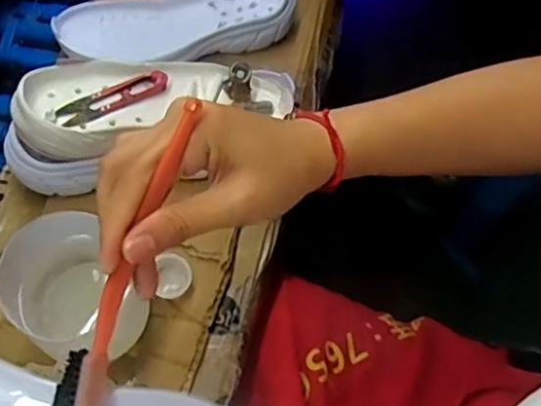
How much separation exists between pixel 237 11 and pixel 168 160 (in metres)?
0.385

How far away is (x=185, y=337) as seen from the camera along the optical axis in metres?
0.455

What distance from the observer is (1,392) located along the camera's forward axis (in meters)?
0.281

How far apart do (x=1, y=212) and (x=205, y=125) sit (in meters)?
0.311

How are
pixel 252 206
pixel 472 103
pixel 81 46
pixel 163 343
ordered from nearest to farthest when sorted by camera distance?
pixel 252 206, pixel 472 103, pixel 163 343, pixel 81 46

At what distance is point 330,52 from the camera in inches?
25.37

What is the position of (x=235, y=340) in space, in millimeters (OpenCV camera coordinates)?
(-28, 109, 464)

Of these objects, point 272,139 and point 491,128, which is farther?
point 491,128

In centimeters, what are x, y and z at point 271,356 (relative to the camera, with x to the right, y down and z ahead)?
(0.1, 12.9, 49.4)

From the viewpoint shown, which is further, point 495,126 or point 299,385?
point 299,385

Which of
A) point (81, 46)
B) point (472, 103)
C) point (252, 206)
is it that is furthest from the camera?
point (81, 46)

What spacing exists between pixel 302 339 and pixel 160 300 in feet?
0.440

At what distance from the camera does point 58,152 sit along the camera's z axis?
0.453 meters

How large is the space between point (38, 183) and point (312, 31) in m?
0.326

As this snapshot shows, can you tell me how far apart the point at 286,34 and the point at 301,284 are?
0.254 meters

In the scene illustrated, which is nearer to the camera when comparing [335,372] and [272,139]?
[272,139]

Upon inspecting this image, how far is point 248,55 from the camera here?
24.03 inches

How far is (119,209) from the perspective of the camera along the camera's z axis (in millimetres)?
267

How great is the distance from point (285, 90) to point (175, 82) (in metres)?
0.099

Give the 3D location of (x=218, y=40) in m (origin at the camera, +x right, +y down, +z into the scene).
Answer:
(-0.052, -0.162, 0.585)

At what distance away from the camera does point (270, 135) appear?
0.290m

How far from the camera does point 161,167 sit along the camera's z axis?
0.884 ft

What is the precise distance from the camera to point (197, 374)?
44.7 cm
